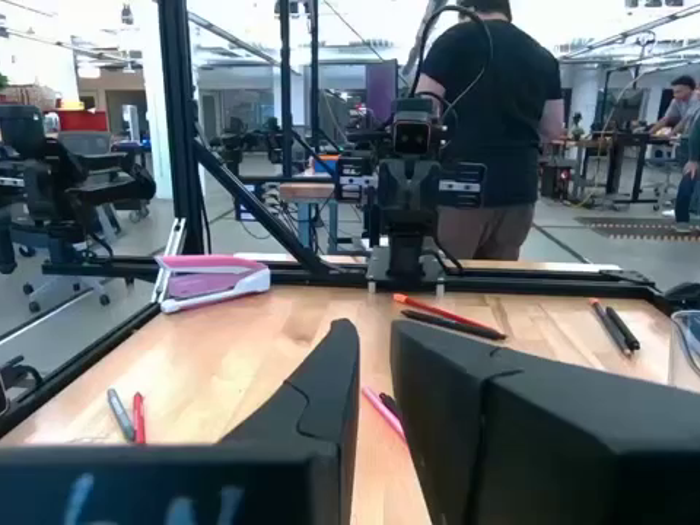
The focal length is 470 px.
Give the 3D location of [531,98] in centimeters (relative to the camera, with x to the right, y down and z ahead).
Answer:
(48.6, -44.0, 129.2)

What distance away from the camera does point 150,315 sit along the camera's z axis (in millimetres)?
650

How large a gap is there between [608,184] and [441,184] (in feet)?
17.125

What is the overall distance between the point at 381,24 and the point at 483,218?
3417 millimetres

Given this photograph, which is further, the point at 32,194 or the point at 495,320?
the point at 32,194

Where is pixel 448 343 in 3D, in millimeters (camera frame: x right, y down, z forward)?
(19, 15, 92)

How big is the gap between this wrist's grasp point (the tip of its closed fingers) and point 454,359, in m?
0.030

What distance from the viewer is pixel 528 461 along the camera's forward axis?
5.4 centimetres

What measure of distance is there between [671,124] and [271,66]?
150.83 inches

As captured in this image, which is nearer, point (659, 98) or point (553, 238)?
point (553, 238)

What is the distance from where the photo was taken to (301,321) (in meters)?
0.641

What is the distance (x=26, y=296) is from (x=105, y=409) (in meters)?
3.169

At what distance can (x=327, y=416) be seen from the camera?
0.064 m

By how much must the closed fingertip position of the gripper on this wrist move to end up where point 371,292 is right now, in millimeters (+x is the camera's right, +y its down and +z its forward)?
(25, 28, 641)

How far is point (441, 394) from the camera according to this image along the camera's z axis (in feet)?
0.264

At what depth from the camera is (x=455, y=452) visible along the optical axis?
7.4 centimetres

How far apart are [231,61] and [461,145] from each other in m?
3.734

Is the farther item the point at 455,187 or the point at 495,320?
the point at 495,320

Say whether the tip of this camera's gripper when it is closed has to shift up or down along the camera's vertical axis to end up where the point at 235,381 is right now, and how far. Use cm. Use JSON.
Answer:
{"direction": "down", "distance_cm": 10.5}

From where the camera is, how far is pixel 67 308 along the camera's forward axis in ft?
9.475

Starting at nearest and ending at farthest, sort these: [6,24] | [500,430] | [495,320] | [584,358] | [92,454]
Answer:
[92,454] → [500,430] → [584,358] → [495,320] → [6,24]

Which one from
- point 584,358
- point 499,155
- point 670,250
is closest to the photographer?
point 584,358

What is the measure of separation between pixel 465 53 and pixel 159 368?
1095mm

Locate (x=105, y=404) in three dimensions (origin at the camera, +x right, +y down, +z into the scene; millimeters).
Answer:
(-233, 136, 450)

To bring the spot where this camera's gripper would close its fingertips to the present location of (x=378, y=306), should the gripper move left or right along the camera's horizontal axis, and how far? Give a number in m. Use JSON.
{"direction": "right", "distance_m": 0.033}

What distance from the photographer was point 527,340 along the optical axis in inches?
23.44

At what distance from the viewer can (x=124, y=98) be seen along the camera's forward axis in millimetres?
4721
